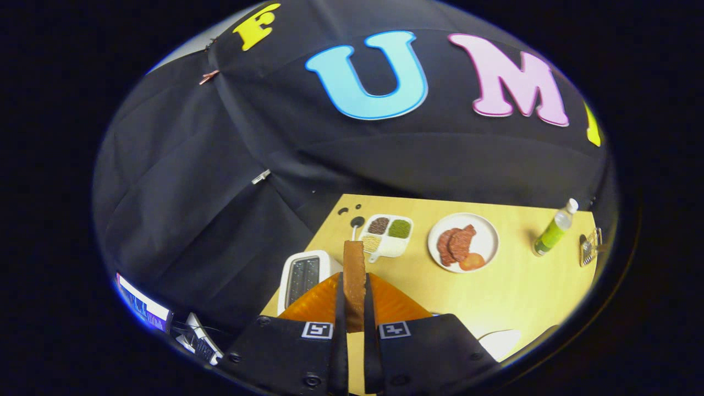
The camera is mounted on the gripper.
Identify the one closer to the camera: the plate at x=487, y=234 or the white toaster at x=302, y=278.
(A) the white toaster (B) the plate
A
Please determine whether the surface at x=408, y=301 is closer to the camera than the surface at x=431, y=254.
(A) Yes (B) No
A
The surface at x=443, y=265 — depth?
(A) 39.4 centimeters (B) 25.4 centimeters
A
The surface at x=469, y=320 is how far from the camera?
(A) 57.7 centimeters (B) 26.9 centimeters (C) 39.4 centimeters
B
